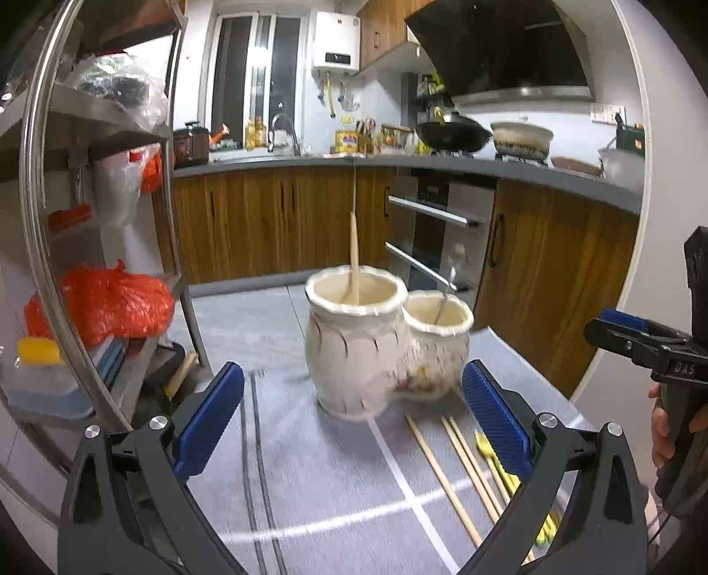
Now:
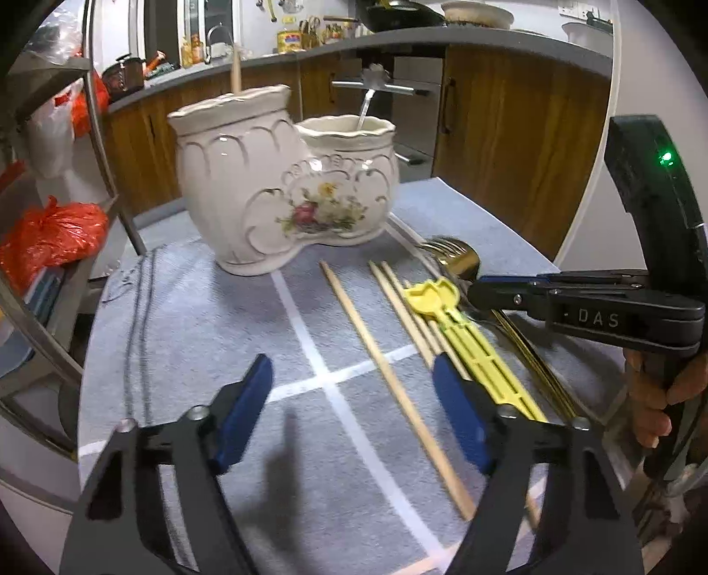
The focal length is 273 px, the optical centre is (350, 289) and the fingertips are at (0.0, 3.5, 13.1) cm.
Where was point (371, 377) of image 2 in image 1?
[443, 500]
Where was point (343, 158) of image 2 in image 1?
[437, 347]
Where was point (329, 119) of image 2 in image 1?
[421, 297]
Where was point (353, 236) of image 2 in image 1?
[430, 396]
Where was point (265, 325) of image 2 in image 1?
[368, 464]
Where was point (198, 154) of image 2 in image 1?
[338, 339]
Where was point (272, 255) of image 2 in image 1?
[373, 410]
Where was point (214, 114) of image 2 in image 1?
[361, 320]
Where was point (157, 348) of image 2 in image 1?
[273, 469]
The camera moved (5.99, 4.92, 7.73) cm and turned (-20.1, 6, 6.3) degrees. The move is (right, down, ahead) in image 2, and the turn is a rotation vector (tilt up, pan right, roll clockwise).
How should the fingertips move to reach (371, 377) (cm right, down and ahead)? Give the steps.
Match in image 1: (443, 500)
Lens distortion: too large to triangulate
Depth by eye ≈ 14.6 cm
Right of the camera ≈ 1.2 cm
Down from the camera ≈ 4.9 cm
From the fingertips = (right, down, depth) - fingertips = (1.2, 4.9, 14.6) - (0.0, 3.5, 13.1) = (1.2, 1.4, 1.5) cm
Between the fingers? maybe
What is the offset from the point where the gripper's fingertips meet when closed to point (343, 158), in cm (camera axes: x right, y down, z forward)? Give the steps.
Match in image 1: (437, 347)
Lens distortion: too large to triangulate
Depth by eye ≈ 17.1 cm
Right of the camera ≈ -0.5 cm
Down from the camera ≈ -9.0 cm
From the fingertips = (right, down, depth) - fingertips = (-0.5, -9.0, 17.1) - (0.0, 3.5, 13.1) = (-0.5, -12.5, 4.0) cm
Between the fingers? no
